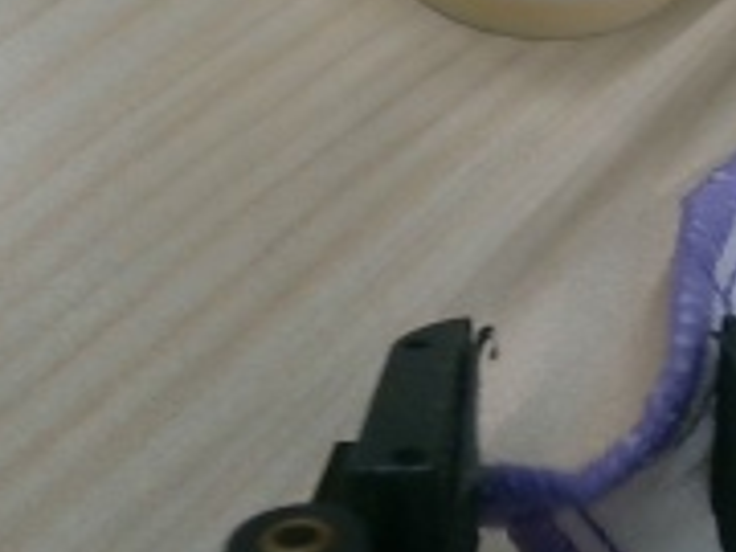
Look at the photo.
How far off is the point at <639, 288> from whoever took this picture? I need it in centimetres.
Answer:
About 13.2 centimetres.
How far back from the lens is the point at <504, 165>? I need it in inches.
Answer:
Maybe 5.7 inches.
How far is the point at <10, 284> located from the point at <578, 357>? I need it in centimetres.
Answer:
About 8.5 centimetres apart.
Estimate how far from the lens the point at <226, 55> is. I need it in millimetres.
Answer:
About 162 millimetres.
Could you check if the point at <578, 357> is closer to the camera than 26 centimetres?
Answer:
Yes
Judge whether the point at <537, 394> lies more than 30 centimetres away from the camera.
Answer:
No
